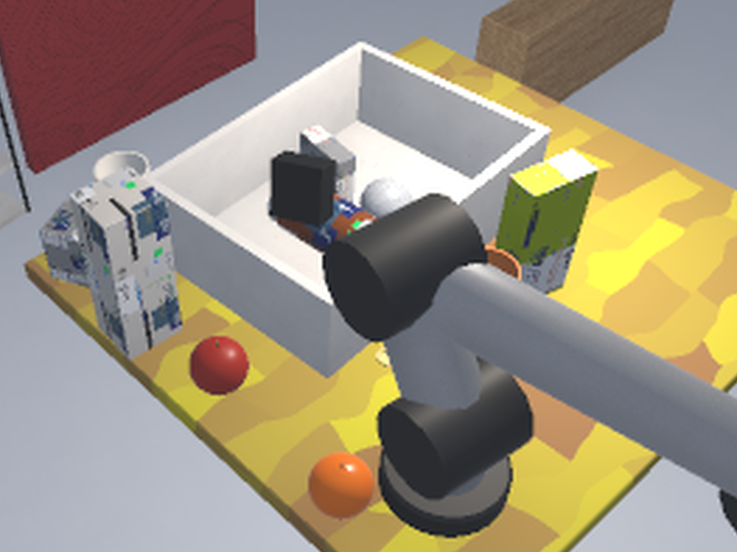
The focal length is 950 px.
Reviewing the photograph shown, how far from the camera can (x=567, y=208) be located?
106.6 centimetres

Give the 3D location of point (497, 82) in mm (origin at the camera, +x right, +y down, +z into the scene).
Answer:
(187, -289, 1481)

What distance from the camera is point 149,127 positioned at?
2404 millimetres

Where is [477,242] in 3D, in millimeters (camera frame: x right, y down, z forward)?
(91, -28, 833)

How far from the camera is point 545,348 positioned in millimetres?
825

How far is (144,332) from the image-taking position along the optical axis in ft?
3.416

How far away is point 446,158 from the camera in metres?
1.318

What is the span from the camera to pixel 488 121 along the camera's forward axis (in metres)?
1.237

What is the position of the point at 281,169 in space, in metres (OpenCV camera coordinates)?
(-0.103, -0.124, 1.101)

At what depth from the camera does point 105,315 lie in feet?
3.418

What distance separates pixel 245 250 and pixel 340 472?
27.1cm

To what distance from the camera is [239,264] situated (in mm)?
1047

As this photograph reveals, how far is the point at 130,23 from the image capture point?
223.8 cm
